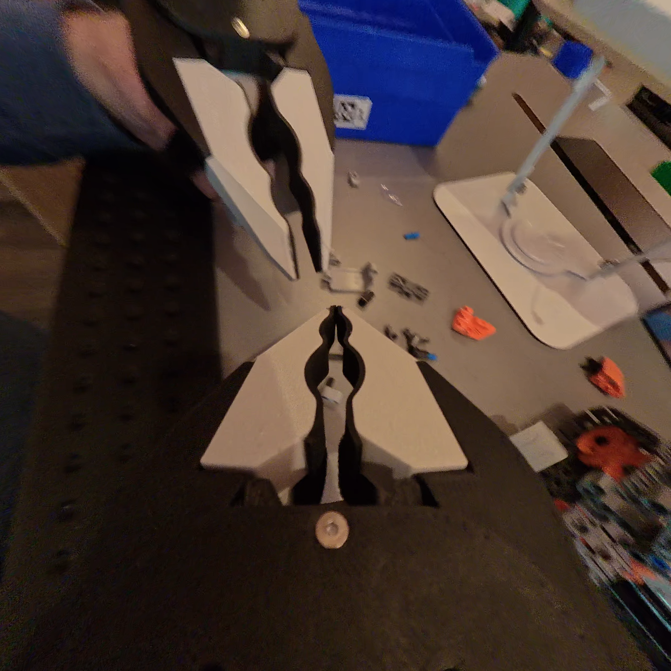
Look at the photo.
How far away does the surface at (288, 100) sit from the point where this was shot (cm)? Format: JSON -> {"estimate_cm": 14.3}
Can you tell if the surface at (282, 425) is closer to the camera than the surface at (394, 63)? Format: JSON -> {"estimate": true}
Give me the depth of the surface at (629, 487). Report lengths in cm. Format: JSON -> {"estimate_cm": 14.9}
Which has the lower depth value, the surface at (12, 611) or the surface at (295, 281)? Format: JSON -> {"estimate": "surface at (12, 611)"}
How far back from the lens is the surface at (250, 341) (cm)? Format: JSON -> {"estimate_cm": 21.6}
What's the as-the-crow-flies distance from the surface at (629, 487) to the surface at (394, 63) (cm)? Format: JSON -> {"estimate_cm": 38.2}
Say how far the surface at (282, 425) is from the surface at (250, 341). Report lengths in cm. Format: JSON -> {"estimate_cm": 15.3}
